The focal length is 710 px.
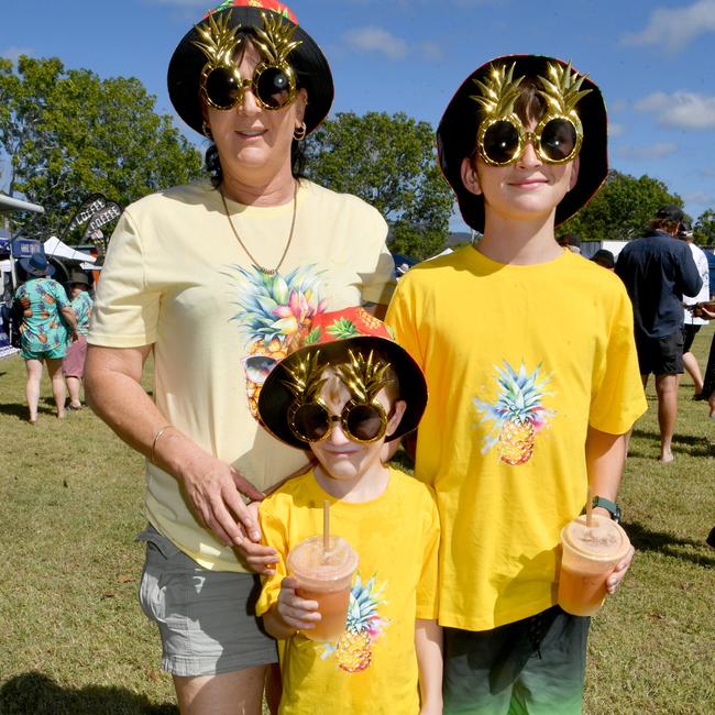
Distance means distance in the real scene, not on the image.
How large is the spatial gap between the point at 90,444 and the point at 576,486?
278 inches

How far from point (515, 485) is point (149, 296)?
42.4 inches

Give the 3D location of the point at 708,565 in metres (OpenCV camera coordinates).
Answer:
(2.35, 1.39, 4.73)

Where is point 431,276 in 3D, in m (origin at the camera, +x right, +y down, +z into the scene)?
(0.20, -0.22, 1.90)

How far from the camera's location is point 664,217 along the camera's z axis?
22.3ft

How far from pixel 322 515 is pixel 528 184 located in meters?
1.01

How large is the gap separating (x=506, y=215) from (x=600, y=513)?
845 mm

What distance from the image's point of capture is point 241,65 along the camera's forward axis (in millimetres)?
1881

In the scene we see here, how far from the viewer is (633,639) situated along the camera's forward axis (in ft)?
12.6

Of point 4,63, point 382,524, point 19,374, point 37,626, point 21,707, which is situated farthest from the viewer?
point 4,63

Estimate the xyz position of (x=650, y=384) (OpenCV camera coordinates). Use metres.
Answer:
(5.02, 0.46, 12.11)

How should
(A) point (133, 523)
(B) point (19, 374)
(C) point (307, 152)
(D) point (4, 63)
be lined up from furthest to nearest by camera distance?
1. (D) point (4, 63)
2. (B) point (19, 374)
3. (A) point (133, 523)
4. (C) point (307, 152)

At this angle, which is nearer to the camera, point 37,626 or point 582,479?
point 582,479

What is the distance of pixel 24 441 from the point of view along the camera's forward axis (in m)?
8.11

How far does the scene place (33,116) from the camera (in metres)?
37.3

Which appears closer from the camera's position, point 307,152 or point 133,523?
point 307,152

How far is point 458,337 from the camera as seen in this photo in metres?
1.83

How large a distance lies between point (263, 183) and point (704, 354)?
16.0 m

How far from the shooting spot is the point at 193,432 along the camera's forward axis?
73.8 inches

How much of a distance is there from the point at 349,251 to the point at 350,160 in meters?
47.5

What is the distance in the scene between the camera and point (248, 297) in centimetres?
185

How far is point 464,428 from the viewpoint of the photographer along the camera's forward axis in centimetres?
184

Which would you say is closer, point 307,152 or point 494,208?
point 494,208
